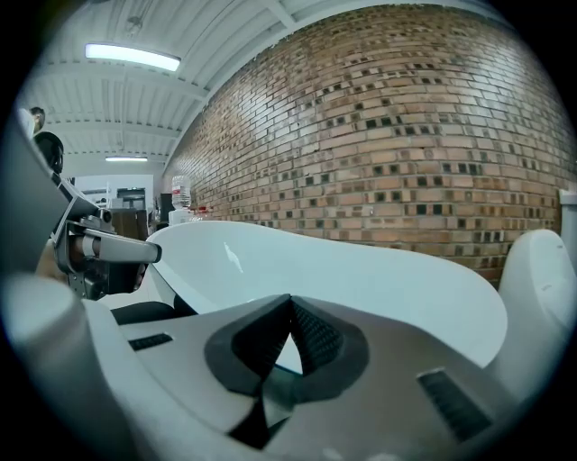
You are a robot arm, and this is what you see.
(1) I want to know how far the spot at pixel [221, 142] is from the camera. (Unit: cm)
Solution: approx. 117.8 centimeters
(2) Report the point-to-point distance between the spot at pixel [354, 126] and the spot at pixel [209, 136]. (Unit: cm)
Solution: approx. 163.4 centimeters
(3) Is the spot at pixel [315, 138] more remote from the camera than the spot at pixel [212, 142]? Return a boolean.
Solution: false
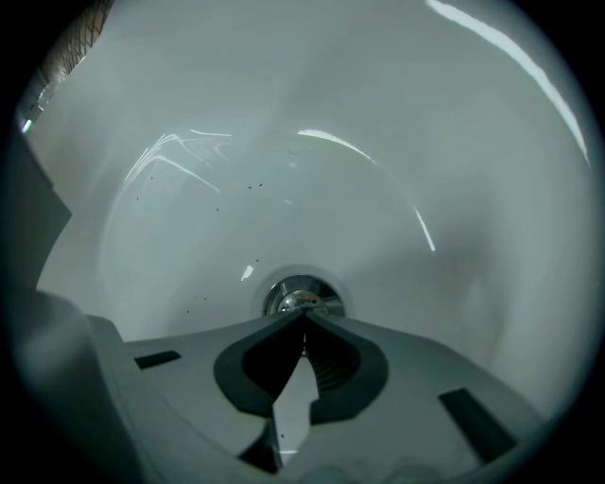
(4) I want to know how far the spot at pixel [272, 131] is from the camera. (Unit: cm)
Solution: approx. 15.1 centimeters
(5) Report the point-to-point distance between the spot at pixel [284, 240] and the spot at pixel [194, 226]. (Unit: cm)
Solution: approx. 11.3 centimeters
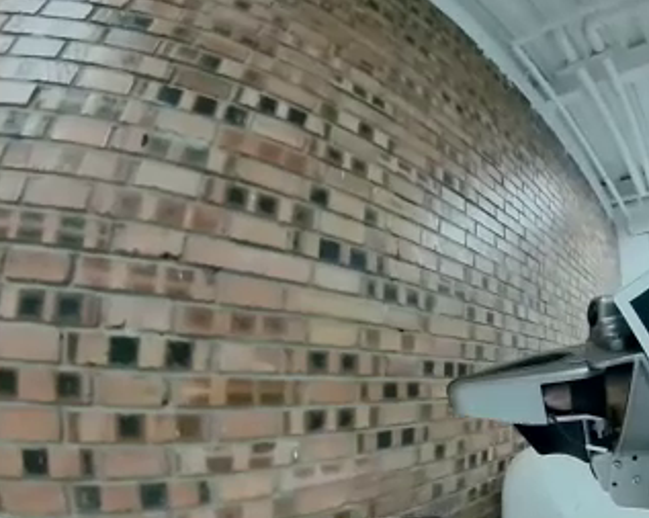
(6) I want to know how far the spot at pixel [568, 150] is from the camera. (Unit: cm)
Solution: approx. 187.7 centimeters
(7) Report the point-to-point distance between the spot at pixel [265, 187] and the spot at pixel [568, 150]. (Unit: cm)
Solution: approx. 230.9 centimeters
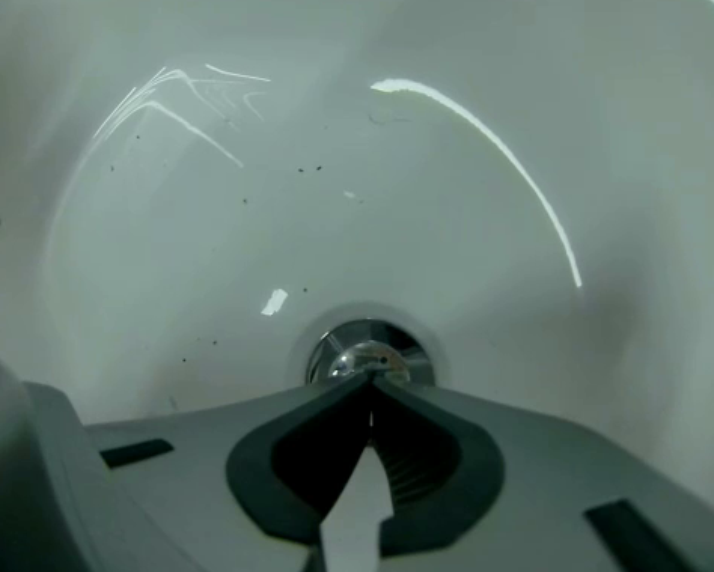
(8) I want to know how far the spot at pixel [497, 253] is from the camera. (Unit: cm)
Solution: approx. 11.5 centimeters
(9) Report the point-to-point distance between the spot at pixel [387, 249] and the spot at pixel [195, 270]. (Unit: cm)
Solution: approx. 13.2 centimeters
